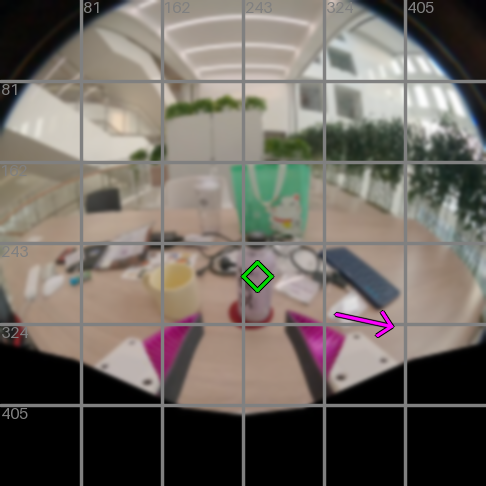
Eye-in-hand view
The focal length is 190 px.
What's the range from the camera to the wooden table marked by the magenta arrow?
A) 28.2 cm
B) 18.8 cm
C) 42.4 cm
A)
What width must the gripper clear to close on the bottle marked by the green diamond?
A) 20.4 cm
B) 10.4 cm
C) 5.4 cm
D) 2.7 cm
C)
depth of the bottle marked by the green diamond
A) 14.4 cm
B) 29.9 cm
B)
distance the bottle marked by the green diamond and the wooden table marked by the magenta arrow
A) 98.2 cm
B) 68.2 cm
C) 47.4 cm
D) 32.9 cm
D)
